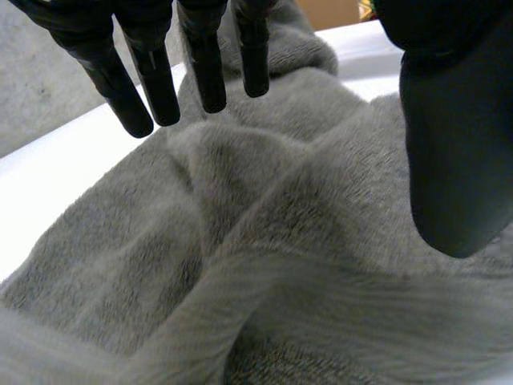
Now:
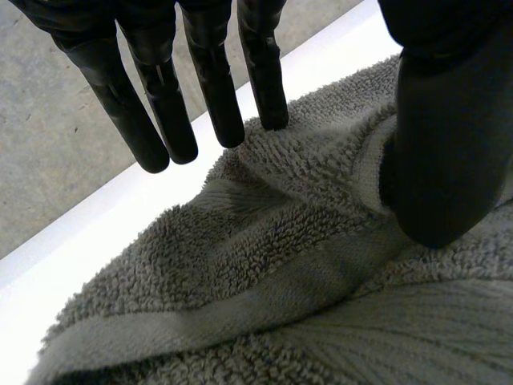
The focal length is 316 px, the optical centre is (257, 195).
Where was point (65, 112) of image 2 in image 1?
out of view
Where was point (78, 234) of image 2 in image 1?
out of view
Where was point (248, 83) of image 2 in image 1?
[19, 149]
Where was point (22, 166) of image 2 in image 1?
out of view
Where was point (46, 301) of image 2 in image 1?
out of view
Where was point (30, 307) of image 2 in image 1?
out of view
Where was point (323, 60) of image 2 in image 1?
[86, 138]
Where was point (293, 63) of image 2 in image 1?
[65, 135]
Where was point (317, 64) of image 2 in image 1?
[79, 141]
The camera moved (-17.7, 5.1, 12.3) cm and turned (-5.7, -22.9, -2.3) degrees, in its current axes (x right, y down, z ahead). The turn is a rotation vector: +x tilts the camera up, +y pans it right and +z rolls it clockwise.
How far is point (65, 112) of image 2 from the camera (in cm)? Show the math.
Match in image 1: out of view, so can't triangulate
Depth by eye ≈ 50.7 cm
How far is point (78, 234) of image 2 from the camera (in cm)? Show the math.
Match in image 1: out of view, so can't triangulate
Depth by eye ≈ 40.1 cm
